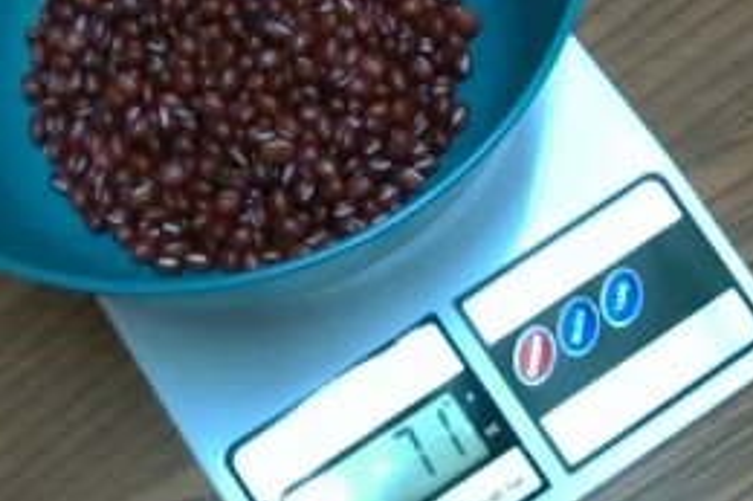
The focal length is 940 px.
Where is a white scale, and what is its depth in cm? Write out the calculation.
Location: (404, 406)
Edge pixels: (215, 484), (687, 184)
Span in the image = sqrt((687 - 215)^2 + (484 - 184)^2) = 559 px
True span: about 15.1 cm
Distance = focal length * true span / span in the image = 940 * 15.1 / 559 = 25.4 cm
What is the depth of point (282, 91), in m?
0.236
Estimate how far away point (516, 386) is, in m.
0.251
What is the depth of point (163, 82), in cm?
24.1
